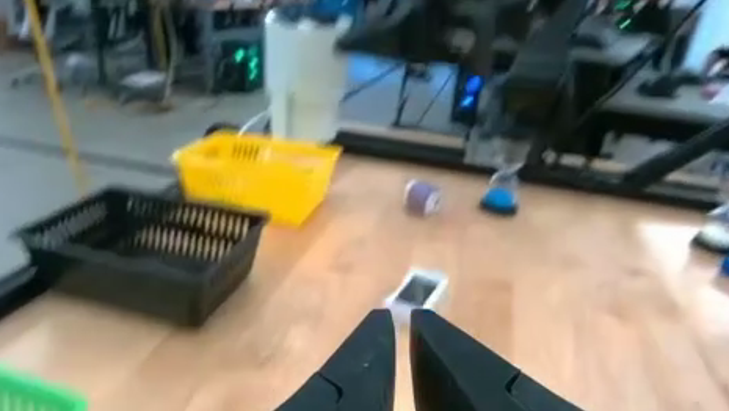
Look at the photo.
1. Quick one: depth of the table at <505, 295>? Measure in cm. Return JSON.
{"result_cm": 43.3}
2. Quick one: depth of point <49, 170>? Measure in cm. Return JSON.
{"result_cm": 279.4}
3. Quick one: depth of point <634, 336>? Measure in cm. Return JSON.
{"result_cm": 39.3}
4. Quick one: depth of point <670, 168>? Measure in cm. Return JSON.
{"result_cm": 65.3}
5. Quick one: depth of point <330, 394>? Measure in cm. Return JSON.
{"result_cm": 6.6}
6. Quick one: depth of point <510, 287>? Measure in cm. Return JSON.
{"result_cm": 44.5}
